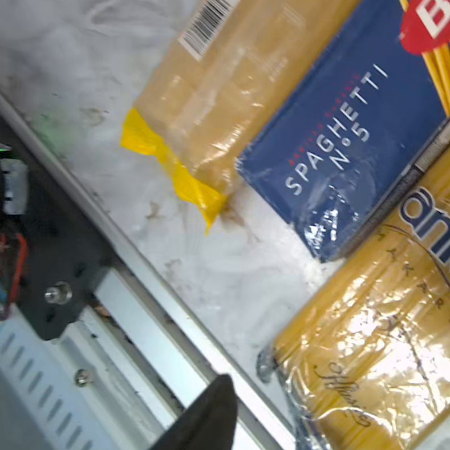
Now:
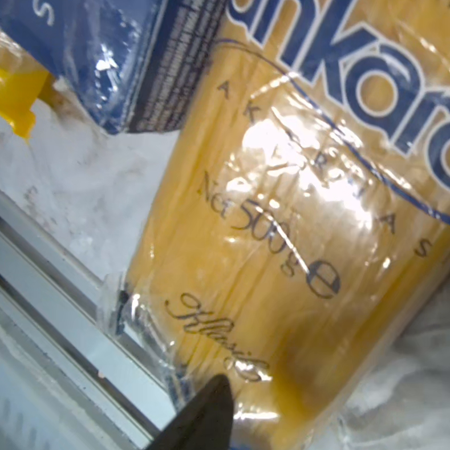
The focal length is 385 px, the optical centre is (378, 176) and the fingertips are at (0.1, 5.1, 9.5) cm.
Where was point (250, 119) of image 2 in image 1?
[406, 273]
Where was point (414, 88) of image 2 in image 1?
out of view
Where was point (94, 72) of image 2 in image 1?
[321, 228]
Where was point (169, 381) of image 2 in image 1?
[297, 420]
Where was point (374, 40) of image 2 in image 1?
out of view
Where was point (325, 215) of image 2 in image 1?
[436, 332]
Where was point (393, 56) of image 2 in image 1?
out of view
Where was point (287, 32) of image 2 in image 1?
[437, 237]
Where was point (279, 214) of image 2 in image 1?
[408, 326]
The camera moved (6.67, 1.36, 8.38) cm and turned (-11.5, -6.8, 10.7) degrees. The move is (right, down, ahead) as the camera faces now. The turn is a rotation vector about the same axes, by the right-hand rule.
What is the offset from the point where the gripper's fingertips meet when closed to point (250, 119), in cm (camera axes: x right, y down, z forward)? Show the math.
Same point in image 1: (406, 273)
Lens distortion: small
Corrected for the turn = (406, 273) rotated by (11.5, 6.8, -10.7) degrees = (461, 184)
Shift in x = 461 − 250 = 211 px
Pixels from centre = 461 − 378 = 83 px
Depth = (focal length × move right − pixels from centre × move ahead) / shift = (385 × 6.67 − 83 × 8.38) / 211 = (2567.95 − 695.54) / 211 = 1872.41 / 211 = 8.9 cm
Right of the camera = (x − centre x) × depth / focal length = (250 − 378) × 8.9 / 385 = -3.0 cm
Down from the camera = (y − centre y) × depth / focal length = (119 − 176) × 8.9 / 385 = -1.3 cm
Offset = (right, down, depth) − fingertips = (-3.0, -1.3, 8.9) − (0.1, 5.1, 9.5) = (-3.1, -6.4, -0.6) cm
Would closing now pinch that exact spot? no
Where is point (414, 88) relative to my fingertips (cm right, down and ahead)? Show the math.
Same point in image 1: out of view, so can't triangulate
Estimated depth ≈ 7.8 cm
Right of the camera = (x − centre x) × depth / focal length = (414 − 378) × 7.8 / 385 = 0.7 cm
Down from the camera = (y − centre y) × depth / focal length = (88 − 176) × 7.8 / 385 = -1.8 cm
Offset = (right, down, depth) − fingertips = (0.7, -1.8, 7.8) − (0.1, 5.1, 9.5) = (0.6, -6.9, -1.7) cm
Would closing now pinch that exact spot? no
